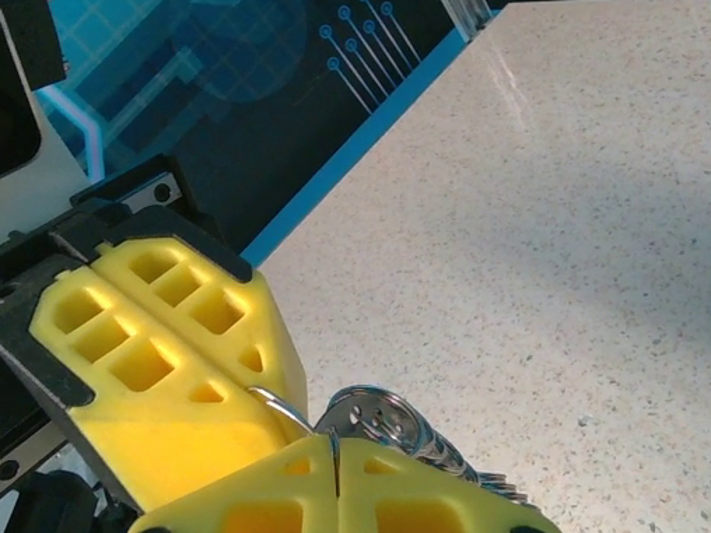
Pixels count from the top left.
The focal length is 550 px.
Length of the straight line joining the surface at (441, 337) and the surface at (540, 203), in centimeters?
About 15.5 cm.

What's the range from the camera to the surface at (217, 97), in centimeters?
70.3 cm, roughly.

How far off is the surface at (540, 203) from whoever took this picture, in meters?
0.506 m.

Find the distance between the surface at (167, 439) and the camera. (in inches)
Its depth is about 4.0 in.

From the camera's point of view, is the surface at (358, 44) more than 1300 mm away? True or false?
false

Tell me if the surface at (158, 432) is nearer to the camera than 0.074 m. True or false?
false

